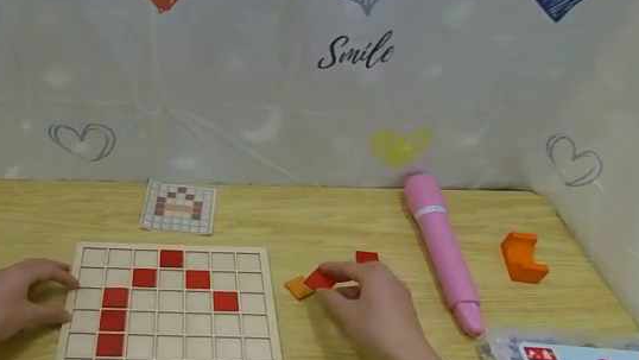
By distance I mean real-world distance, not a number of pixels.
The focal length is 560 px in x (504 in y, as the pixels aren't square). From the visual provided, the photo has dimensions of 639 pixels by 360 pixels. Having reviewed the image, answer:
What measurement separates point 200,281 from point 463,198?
39.7 centimetres

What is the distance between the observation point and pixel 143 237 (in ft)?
2.086

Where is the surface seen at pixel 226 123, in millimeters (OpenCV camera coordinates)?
(-108, -73, 655)

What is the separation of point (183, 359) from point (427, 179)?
395mm

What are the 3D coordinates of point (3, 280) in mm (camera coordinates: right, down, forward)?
(-285, 103, 464)

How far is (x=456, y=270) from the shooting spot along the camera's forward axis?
0.677 m

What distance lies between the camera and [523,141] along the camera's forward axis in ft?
2.565

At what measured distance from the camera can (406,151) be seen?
0.752 meters

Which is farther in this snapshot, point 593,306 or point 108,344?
point 593,306

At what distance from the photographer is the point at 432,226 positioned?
0.716 m

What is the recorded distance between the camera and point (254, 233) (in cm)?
68.3

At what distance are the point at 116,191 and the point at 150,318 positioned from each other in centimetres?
20.5

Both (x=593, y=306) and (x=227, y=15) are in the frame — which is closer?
(x=227, y=15)

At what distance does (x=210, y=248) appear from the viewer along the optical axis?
0.645m

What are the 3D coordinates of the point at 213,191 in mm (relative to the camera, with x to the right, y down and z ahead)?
(-137, 17, 721)

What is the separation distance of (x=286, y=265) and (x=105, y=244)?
0.210 metres

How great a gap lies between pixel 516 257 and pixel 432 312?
13.5cm

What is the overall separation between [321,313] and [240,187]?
0.718 ft

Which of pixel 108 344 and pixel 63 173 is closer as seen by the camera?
pixel 108 344

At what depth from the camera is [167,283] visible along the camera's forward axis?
23.40 inches

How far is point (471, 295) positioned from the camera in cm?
65.4
